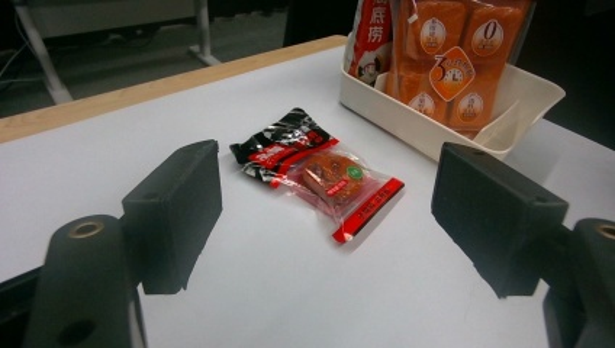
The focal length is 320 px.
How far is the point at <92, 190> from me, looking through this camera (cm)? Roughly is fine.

28 centimeters, roughly.

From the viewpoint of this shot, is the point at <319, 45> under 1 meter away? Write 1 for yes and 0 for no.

1

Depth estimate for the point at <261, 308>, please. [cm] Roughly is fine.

22 centimeters, roughly.

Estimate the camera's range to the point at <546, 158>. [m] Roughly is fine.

I'd estimate 0.42 meters.

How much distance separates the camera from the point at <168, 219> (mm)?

72 millimeters.

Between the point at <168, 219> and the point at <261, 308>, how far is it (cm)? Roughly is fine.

Somewhere around 17 centimeters.

